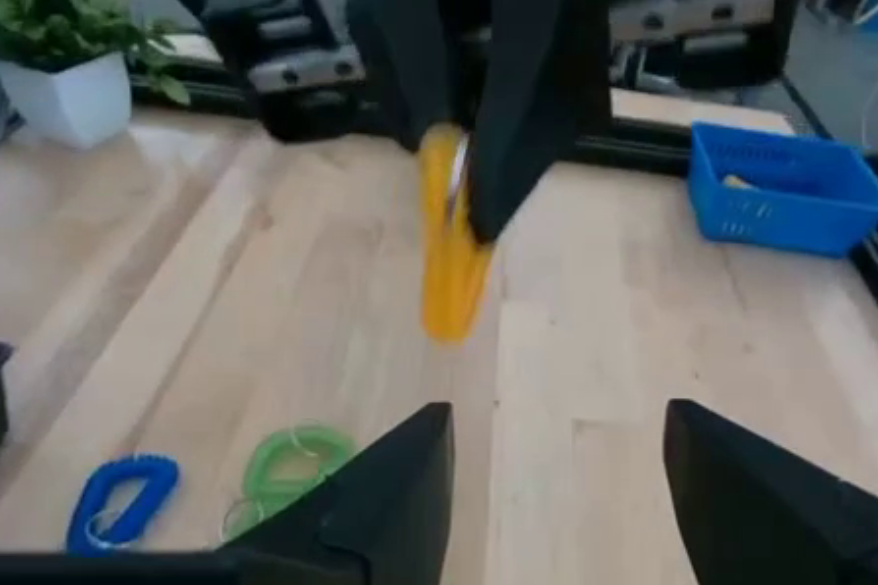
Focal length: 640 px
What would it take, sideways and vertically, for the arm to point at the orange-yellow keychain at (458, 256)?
That's 1.9 centimetres left and 1.5 centimetres up.
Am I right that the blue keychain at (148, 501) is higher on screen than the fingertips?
No.
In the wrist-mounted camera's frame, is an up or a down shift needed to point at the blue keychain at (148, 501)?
Down from the camera's view.
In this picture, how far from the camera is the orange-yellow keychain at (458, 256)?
Its depth is about 15.6 centimetres.
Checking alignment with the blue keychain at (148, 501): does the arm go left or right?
left
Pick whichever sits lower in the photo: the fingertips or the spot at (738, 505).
In the photo, the spot at (738, 505) appears lower than the fingertips.
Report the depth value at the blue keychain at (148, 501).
Roughly 30.4 centimetres.
